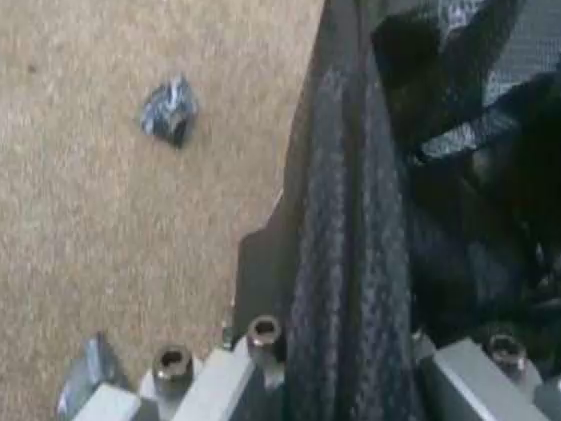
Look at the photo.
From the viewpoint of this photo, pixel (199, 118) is 383 millimeters away.
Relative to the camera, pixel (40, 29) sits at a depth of 350 millimeters.
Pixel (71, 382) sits 305 millimeters from the camera.
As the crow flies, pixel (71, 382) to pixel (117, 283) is 55 millimeters.
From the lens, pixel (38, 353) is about 308 millimeters away.
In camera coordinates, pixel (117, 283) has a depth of 333 millimeters.
